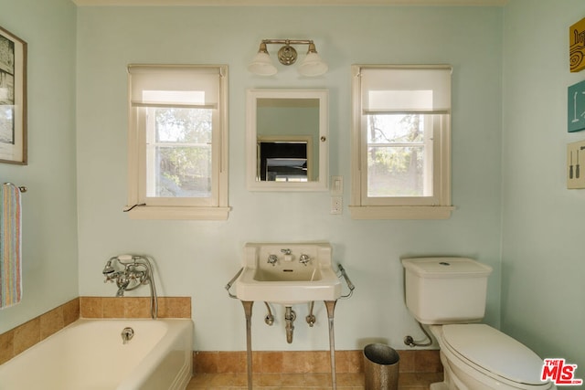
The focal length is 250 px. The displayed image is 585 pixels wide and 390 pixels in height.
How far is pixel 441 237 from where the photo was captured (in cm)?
165

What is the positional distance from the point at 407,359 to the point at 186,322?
1.44 meters

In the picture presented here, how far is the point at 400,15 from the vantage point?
1621mm

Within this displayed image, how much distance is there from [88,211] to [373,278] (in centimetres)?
189

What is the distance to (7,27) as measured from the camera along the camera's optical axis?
122 cm

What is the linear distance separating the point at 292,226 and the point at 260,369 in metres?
0.93

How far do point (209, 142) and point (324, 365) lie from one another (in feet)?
5.30

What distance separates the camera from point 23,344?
1293mm

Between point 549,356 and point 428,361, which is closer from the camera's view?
point 549,356

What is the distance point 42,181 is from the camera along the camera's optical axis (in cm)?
140

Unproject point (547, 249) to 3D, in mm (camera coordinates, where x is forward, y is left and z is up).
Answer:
(1332, -1347, -289)

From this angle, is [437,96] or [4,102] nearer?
[4,102]

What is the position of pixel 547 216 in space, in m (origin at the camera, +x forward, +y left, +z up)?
(1.33, -1.34, -0.12)

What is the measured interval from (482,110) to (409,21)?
0.74 meters

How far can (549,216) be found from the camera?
1319 mm

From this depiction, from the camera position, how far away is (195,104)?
5.23 feet

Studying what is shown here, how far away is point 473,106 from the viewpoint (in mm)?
1644

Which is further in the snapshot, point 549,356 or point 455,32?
point 455,32

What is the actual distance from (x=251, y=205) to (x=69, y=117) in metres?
1.25

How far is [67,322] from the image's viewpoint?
154 cm

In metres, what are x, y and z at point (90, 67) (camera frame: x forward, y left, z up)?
(1.61, 1.29, 0.82)
